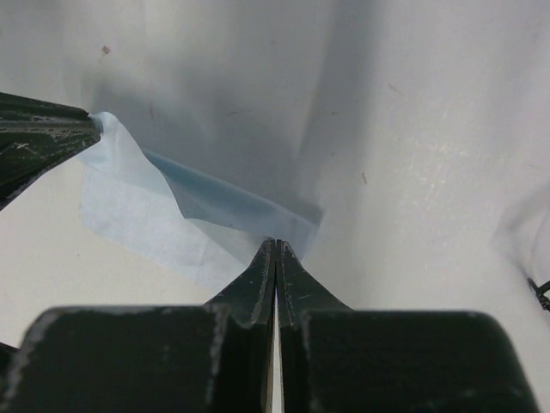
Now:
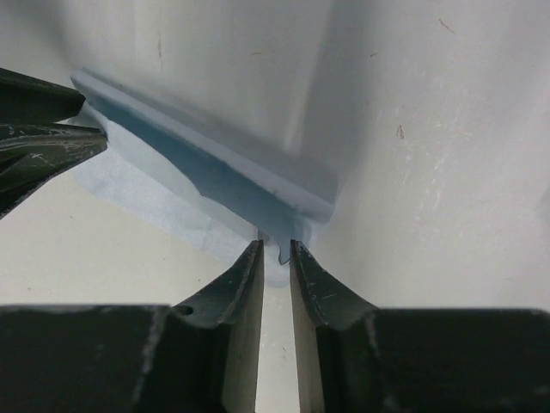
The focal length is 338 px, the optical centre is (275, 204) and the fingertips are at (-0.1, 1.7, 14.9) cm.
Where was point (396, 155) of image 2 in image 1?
[362, 197]
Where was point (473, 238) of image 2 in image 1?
[437, 270]
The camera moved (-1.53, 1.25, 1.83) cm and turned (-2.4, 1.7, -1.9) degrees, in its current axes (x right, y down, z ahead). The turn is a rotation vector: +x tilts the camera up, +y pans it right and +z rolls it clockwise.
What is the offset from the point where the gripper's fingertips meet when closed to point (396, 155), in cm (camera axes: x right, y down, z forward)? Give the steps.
In image 1: (362, 197)
Lens distortion: small
Corrected for the turn = (362, 197) rotated by (2.4, -1.7, 1.9) degrees = (352, 186)
Disparity in x = 352 - 396 = -44 px
Pixels from centre = 352 - 275 = 77 px
Depth = (focal length · move right - pixels from centre · move ahead) / disparity = (338 · (-1.53) - 77 · 1.83) / (-44) = (-517.14 - 140.91) / (-44) = -658.05 / (-44) = 15.0 cm
Right of the camera = (x - centre x) · depth / focal length = (396 - 275) · 15.0 / 338 = 5.4 cm
Down from the camera = (y - centre y) · depth / focal length = (155 - 204) · 15.0 / 338 = -2.2 cm
From the fingertips = (right, down, depth) - fingertips = (5.4, -2.2, 15.0) - (-0.1, 1.7, 14.9) = (5.5, -3.9, 0.1) cm
Is that point where the fingertips would close? no
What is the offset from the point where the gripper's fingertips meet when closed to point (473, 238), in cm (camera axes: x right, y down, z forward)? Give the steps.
In image 1: (437, 270)
Lens distortion: small
Corrected for the turn = (437, 270) rotated by (2.4, -1.7, 1.9) degrees = (422, 260)
Disparity in x = 422 - 473 = -51 px
Pixels from centre = 422 - 275 = 147 px
Depth = (focal length · move right - pixels from centre · move ahead) / disparity = (338 · (-1.53) - 147 · 1.83) / (-51) = (-517.14 - 269.01) / (-51) = -786.15 / (-51) = 15.4 cm
Right of the camera = (x - centre x) · depth / focal length = (473 - 275) · 15.4 / 338 = 9.0 cm
Down from the camera = (y - centre y) · depth / focal length = (238 - 204) · 15.4 / 338 = 1.5 cm
From the fingertips = (right, down, depth) - fingertips = (9.0, 1.5, 15.4) - (-0.1, 1.7, 14.9) = (9.1, -0.2, 0.5) cm
Is that point where the fingertips would close? no
